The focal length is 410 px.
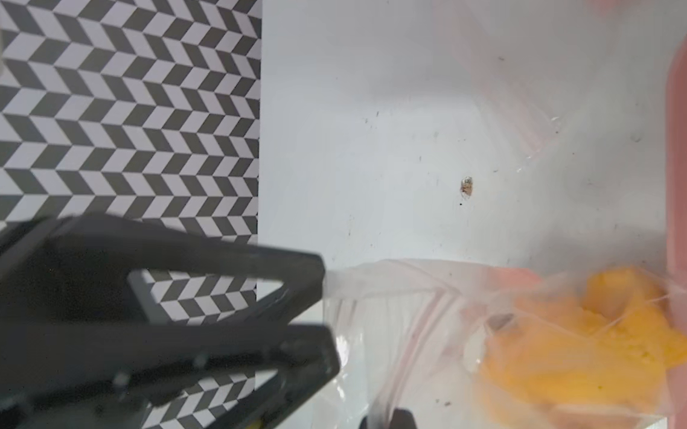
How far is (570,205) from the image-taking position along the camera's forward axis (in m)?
0.220

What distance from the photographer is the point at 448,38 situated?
28.4 centimetres

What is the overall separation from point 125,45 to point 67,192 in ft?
0.601

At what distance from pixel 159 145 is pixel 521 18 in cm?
47.5

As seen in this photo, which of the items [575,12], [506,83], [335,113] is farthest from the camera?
[335,113]

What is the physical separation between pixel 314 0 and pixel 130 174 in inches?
12.51

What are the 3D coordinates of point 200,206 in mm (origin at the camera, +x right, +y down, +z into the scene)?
(-211, -12, 608)

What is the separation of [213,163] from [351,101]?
30.7 centimetres

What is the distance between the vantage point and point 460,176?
27.7 centimetres

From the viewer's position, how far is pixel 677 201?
16.6 centimetres

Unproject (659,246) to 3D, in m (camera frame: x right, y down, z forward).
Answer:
(0.146, 0.013, 0.184)

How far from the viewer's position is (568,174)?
218 millimetres

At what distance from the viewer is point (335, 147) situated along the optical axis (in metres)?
0.404

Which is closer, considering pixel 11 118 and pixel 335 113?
pixel 335 113

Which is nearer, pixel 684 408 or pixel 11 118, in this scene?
pixel 684 408

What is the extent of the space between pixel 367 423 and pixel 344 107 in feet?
1.079

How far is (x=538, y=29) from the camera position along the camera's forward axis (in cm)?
22.8

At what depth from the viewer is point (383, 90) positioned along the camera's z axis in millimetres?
334

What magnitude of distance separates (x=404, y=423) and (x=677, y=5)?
19.3cm

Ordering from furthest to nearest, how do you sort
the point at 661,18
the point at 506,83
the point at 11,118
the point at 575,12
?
1. the point at 11,118
2. the point at 506,83
3. the point at 575,12
4. the point at 661,18

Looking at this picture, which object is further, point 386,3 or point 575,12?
point 386,3

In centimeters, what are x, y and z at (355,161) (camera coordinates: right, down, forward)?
(1.3, -4.6, 37.3)

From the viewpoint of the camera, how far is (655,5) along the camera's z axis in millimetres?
169
